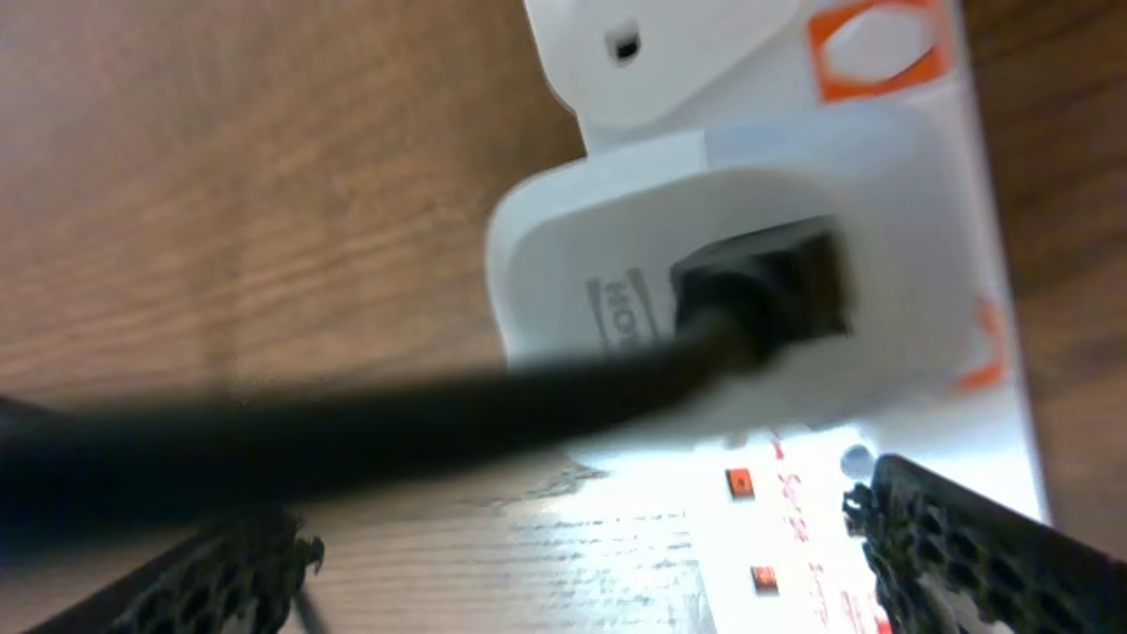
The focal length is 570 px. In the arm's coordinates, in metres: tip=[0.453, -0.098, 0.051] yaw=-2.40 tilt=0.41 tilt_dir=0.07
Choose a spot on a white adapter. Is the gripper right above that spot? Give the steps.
White adapter: pixel (596, 226)
Spot straight below the gripper: (631, 408)
Error right in the image ≈ 0.006 m (measured parallel to the ground, though from here the point appears left of the landing spot)
Error up in the image ≈ 0.048 m
Image right, in the arm's axes = (cos(yaw), sin(yaw)) = (cos(-2.40), sin(-2.40)) = (-0.737, -0.675)
Image up, in the arm's axes = (-sin(yaw), cos(yaw)) = (0.675, -0.737)
Move = error right × image right + error up × image up = 0.006 × (-0.737, -0.675) + 0.048 × (0.675, -0.737) = (0.028, -0.039) m
Goal = tip + move = (0.453, -0.098) + (0.028, -0.039) = (0.481, -0.137) m
Length of the move = √(0.028² + (-0.039)²) = 0.048 m
Lined up (within 0.02 m)? 0.048 ≥ 0.02, so no
